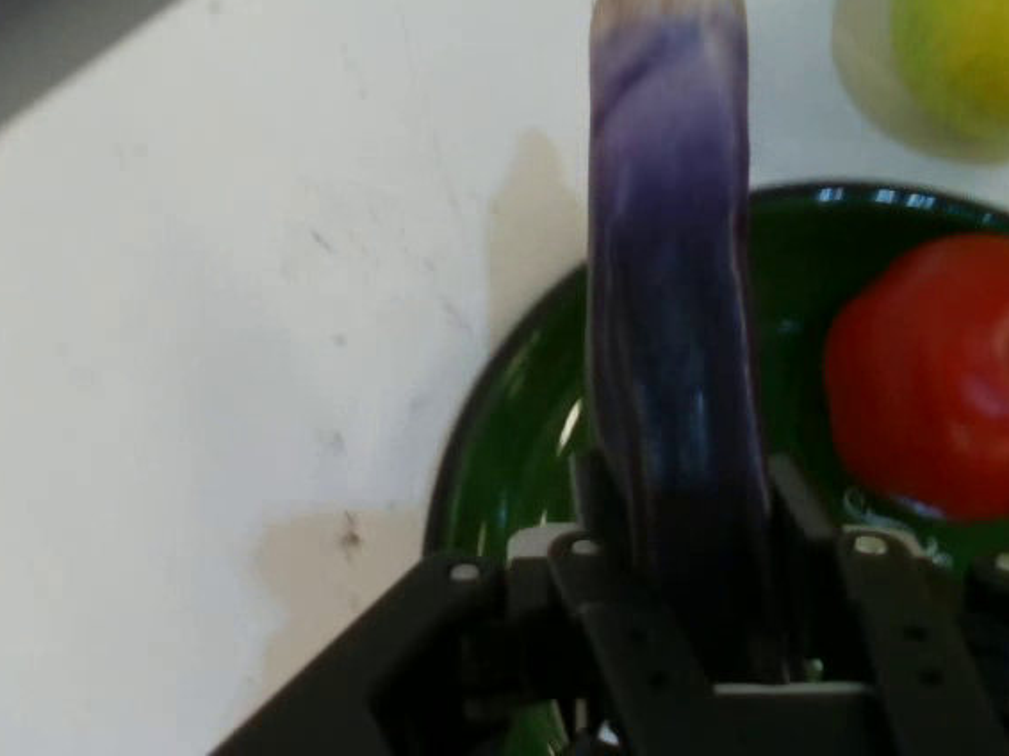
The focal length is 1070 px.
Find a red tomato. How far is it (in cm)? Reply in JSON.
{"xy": [943, 373], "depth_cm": 25.5}
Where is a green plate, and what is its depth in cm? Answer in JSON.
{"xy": [508, 435], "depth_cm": 29.1}
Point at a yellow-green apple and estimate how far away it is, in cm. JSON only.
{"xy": [981, 6], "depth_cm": 28.7}
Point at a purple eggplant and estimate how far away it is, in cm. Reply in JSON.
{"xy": [671, 309], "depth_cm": 15.1}
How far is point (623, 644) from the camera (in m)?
0.109
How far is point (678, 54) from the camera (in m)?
0.152
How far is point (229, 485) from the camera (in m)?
0.319
